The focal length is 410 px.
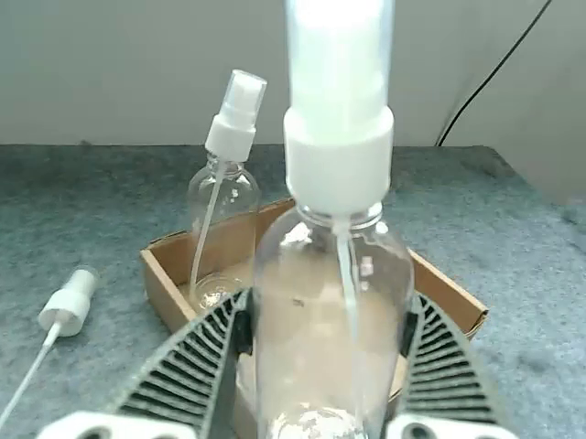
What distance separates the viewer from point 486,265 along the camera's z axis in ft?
1.19

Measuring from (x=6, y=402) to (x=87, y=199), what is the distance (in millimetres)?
181

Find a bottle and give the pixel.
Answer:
(320, 265)

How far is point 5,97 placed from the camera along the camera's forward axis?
37.2cm

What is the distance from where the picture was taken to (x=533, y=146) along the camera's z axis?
621mm

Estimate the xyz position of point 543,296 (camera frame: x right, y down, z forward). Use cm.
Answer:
(19.8, 6.3, 34.2)

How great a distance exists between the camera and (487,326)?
30.4 centimetres

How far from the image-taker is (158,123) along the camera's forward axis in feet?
1.41

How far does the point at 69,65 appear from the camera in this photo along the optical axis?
0.37 meters

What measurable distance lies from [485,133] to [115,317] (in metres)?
0.52

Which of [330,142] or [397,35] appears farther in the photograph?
[397,35]

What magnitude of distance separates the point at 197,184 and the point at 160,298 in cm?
7.6

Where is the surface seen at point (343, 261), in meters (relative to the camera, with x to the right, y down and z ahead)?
(0.009, 0.009, 0.094)

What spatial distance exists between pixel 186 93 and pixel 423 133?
0.30 metres

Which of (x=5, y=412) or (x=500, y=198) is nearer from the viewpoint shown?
(x=5, y=412)

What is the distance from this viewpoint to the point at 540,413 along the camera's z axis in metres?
0.25

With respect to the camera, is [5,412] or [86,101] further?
[86,101]

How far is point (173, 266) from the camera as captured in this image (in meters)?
0.27
